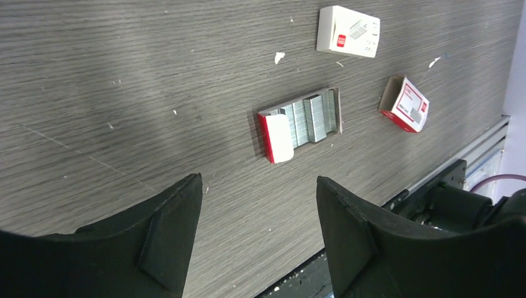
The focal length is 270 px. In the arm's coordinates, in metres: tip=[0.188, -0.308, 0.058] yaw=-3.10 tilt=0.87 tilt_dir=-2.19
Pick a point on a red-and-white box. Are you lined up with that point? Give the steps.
Red-and-white box: pixel (404, 103)
Going straight down, the gripper lands at: (221, 165)
Offset right in the image ≈ 0.193 m
Offset up in the image ≈ 0.038 m
Image right, in the arm's axes = (cos(yaw), sin(yaw)) = (cos(-3.10), sin(-3.10)) = (-0.999, -0.042)
Image up, in the arm's axes = (-sin(yaw), cos(yaw)) = (0.042, -0.999)
Move = offset right × image right + offset up × image up = 0.193 × (-0.999, -0.042) + 0.038 × (0.042, -0.999) = (-0.191, -0.046) m
New position = tip + move = (0.188, -0.308) + (-0.191, -0.046) = (-0.003, -0.354) m
Length of the move = √((-0.191)² + (-0.046)²) = 0.196 m
Lined up (within 0.02 m)? 0.196 ≥ 0.02, so no
